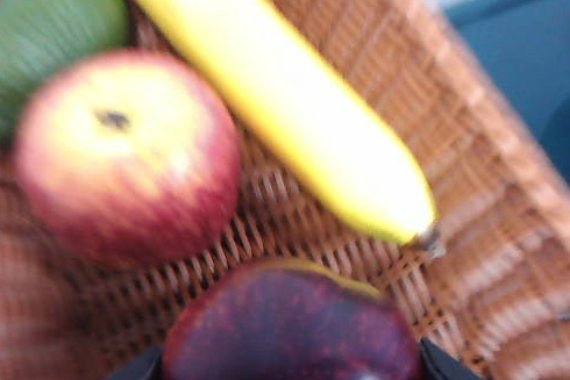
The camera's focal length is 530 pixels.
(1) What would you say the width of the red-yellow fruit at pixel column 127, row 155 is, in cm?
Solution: about 6.7 centimeters
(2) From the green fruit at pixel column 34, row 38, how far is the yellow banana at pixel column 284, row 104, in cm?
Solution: about 9.1 centimeters
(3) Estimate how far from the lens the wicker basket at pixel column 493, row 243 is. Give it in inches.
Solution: about 7.1 inches
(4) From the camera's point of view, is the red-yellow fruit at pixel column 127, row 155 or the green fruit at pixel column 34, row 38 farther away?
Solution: the green fruit
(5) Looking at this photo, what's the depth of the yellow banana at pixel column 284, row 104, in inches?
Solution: about 7.6 inches
